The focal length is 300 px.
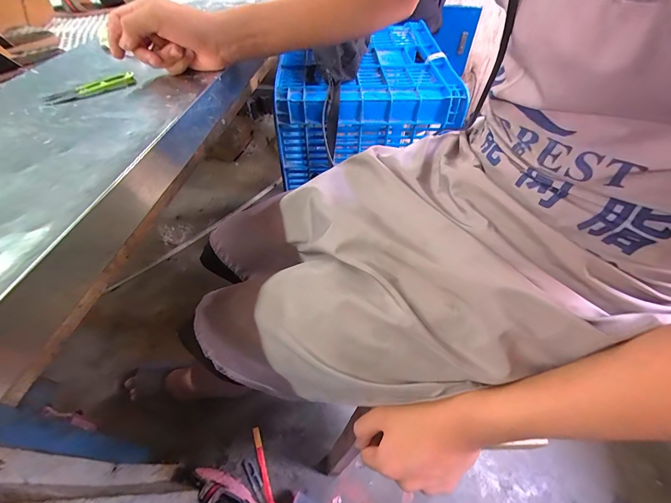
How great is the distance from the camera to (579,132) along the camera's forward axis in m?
0.23

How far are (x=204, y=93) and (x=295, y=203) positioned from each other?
172mm

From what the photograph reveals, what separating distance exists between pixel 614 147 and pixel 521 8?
122 millimetres

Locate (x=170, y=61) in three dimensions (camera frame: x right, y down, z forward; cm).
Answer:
(-20.7, -23.8, 37.7)

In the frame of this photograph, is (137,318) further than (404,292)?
Yes

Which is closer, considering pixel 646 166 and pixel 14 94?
pixel 646 166

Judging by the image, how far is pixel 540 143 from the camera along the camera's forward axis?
260mm

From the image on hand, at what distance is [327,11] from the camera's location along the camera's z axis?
41.4cm

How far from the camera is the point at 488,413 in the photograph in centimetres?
27.7

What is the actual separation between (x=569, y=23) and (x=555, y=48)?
0.01 m

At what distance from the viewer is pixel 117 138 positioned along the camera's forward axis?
12.11 inches

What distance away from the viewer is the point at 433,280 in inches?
11.33

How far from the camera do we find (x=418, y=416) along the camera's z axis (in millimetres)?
303

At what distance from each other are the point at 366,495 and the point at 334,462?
0.451 feet

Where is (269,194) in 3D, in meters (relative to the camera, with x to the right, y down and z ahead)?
(-0.311, -0.269, 1.417)

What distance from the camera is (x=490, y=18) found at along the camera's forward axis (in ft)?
4.60

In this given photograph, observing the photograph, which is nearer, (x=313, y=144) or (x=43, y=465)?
(x=43, y=465)

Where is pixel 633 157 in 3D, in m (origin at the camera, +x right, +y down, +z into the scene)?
(0.212, -0.067, 0.214)

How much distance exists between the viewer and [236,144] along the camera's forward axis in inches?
62.77

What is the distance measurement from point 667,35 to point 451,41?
1626 millimetres

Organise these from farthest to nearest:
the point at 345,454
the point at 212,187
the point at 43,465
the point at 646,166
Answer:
the point at 212,187 > the point at 345,454 > the point at 43,465 > the point at 646,166

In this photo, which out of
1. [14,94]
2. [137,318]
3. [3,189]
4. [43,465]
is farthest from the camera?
[137,318]

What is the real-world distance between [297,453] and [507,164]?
804mm
